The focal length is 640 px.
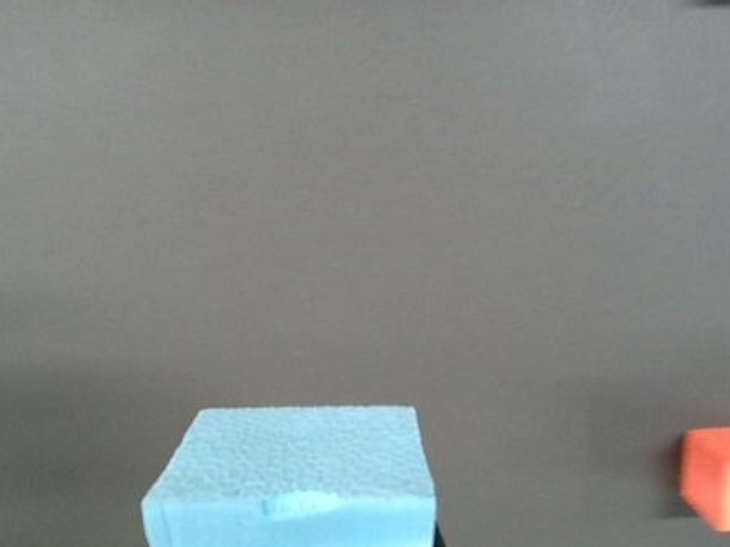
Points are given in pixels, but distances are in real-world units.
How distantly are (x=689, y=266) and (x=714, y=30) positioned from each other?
0.180 meters

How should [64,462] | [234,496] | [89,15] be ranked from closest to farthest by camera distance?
1. [234,496]
2. [89,15]
3. [64,462]

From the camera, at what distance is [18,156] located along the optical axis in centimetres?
49.9

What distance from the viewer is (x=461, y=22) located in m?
0.496

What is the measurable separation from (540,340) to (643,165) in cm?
16.0

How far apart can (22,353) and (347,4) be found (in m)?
0.390

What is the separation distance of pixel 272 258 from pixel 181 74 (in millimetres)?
158

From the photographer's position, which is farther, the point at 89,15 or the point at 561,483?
the point at 561,483

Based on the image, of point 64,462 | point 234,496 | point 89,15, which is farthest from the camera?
point 64,462

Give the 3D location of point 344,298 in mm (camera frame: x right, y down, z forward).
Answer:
(-17, 21, 527)

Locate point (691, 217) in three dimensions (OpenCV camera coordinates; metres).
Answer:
(0.261, -0.044, 0.526)

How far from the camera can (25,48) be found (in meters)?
0.486

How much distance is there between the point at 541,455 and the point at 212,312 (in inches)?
12.22

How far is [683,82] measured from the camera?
0.509 metres

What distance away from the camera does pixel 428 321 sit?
532mm

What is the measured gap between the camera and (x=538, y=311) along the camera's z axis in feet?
1.752

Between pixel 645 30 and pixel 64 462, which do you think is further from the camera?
pixel 64 462

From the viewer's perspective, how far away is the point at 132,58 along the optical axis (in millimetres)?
491

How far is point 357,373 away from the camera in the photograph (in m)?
0.537

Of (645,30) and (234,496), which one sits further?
(645,30)

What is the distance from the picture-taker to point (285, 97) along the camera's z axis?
1.639ft

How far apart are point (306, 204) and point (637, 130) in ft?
0.866

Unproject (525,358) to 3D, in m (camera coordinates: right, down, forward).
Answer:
(0.135, 0.073, 0.540)
